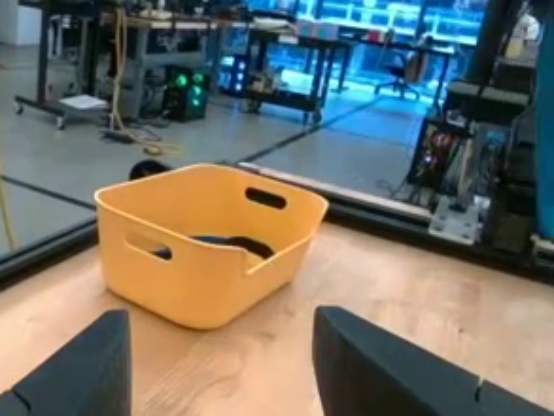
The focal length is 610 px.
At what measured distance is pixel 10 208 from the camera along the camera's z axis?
272.2cm

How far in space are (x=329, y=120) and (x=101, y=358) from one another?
5.236 meters

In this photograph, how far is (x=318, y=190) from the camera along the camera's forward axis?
83.3 cm

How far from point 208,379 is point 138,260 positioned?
10.5 cm

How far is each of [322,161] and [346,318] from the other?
13.541 ft

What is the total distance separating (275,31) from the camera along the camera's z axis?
16.197 feet

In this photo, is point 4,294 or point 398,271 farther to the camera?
point 398,271

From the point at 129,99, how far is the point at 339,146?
64.96 inches

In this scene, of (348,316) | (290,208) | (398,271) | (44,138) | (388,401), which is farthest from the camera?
(44,138)

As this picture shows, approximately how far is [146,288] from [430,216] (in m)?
0.457

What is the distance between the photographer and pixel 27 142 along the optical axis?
12.426ft

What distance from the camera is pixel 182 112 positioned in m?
5.042

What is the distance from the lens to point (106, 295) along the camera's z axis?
48.0 centimetres

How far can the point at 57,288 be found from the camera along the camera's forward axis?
47.3 cm

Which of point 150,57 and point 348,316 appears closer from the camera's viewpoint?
point 348,316

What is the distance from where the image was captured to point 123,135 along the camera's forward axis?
14.096 feet

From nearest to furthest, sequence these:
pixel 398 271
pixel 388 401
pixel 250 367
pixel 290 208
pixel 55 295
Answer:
pixel 388 401
pixel 250 367
pixel 55 295
pixel 290 208
pixel 398 271

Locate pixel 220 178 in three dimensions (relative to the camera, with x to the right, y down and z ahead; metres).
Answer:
(-0.059, -0.029, 0.620)

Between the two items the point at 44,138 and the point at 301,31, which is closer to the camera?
the point at 44,138

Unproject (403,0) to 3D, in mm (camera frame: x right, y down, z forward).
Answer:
(904, -1529, 4794)

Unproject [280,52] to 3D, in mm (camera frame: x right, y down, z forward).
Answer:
(8, -1260, 5068)

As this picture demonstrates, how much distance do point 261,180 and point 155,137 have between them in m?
3.728

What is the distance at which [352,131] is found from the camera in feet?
17.014
